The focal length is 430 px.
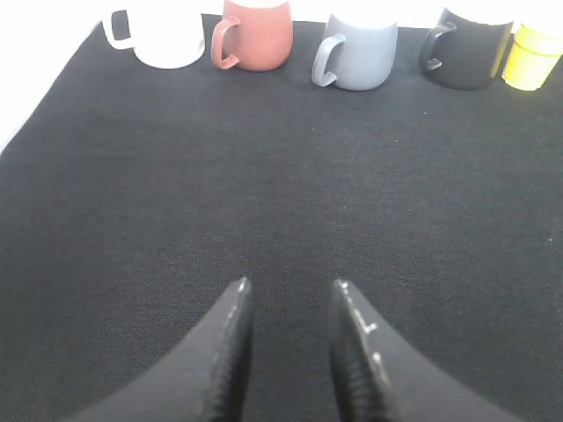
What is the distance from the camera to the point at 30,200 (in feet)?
1.267

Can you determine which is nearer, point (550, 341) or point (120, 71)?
point (550, 341)

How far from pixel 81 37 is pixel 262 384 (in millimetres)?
528

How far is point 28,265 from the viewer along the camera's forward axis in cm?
33.9

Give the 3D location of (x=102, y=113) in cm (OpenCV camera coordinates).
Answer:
(-19.6, -8.9, 47.6)

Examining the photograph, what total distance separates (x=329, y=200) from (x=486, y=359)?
0.175 m

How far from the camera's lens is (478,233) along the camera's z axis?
1.248 feet

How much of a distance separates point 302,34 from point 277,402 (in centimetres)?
50.9

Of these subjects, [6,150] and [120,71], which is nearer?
[6,150]

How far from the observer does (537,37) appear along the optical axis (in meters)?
0.508

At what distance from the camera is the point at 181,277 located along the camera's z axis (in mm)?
337

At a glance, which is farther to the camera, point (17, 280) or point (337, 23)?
point (337, 23)

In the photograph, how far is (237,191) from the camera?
1.326 ft

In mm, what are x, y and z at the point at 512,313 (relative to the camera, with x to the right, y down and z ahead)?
(173, 88, 328)

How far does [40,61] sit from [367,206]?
41.6 cm

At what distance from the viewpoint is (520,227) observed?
1.271 ft

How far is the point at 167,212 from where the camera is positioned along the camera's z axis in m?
0.383

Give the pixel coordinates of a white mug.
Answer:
(164,40)
